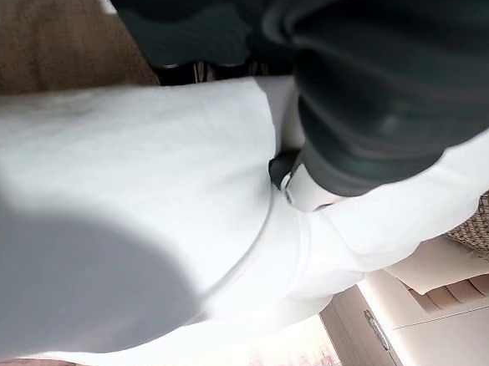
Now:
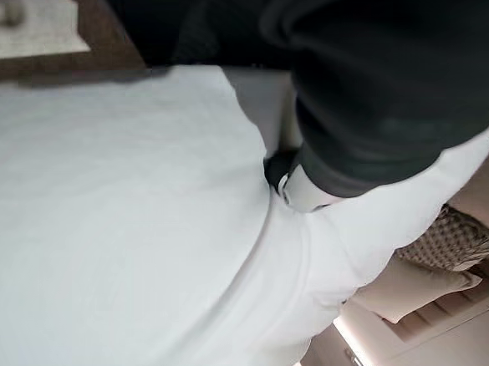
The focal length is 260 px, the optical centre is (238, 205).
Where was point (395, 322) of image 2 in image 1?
[422, 293]
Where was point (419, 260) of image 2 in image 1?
[461, 237]
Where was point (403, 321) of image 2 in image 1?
[430, 294]
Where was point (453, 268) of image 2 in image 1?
out of view
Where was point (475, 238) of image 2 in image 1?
out of view
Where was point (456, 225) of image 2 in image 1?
out of view
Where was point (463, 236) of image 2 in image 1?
out of view
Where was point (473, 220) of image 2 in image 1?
out of view
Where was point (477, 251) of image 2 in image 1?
out of view
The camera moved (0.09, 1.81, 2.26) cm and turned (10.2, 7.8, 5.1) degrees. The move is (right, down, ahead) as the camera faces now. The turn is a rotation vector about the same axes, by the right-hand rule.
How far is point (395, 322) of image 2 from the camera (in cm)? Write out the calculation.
In image 1: (422, 293)
Lens distortion: small
With the camera's turn undone = (422, 293) rotated by (-10.2, -7.8, -5.1) degrees = (393, 323)
Parallax in x = 393 - 395 = -2 px, too small to triangulate
Estimated depth: about 106.3 cm
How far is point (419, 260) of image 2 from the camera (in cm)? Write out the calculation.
In image 1: (461, 237)
Lens distortion: small
With the camera's turn undone = (461, 237) rotated by (-10.2, -7.8, -5.1) degrees = (415, 262)
Parallax in x = 415 - 419 = -4 px, too small to triangulate
Estimated depth: about 93.2 cm
